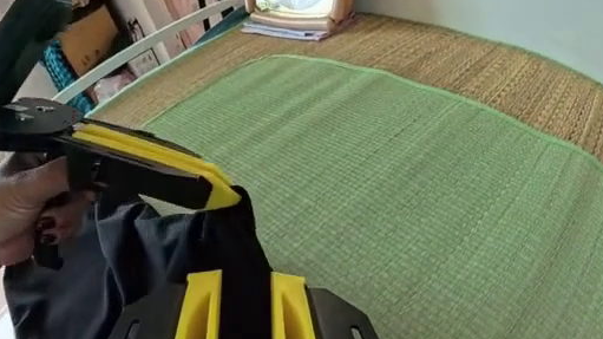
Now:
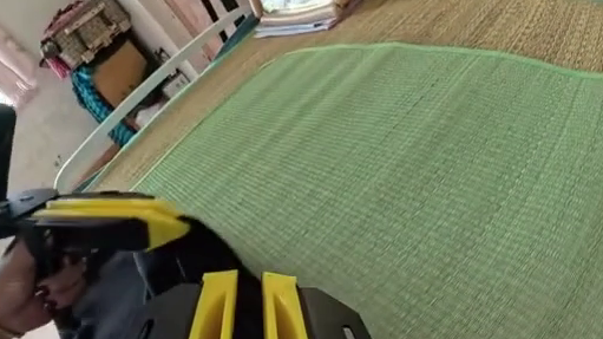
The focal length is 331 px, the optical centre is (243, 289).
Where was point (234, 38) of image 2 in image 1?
[217, 28]
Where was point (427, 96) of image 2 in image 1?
[409, 129]
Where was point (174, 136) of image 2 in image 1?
[145, 113]
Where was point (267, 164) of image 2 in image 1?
[247, 162]
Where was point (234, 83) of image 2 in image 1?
[215, 73]
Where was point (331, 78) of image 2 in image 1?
[317, 91]
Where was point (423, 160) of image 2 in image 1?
[399, 187]
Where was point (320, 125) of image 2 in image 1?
[303, 134]
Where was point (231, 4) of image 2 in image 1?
out of view
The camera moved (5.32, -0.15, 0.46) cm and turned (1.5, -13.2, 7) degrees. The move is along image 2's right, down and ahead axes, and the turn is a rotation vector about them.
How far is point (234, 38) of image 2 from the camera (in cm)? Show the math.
Match in image 1: (217, 28)
Lens distortion: too large to triangulate
Depth by eye: about 84.8 cm
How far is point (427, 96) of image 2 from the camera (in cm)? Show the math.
Match in image 1: (409, 129)
Lens distortion: too large to triangulate
Depth by eye: about 32.4 cm
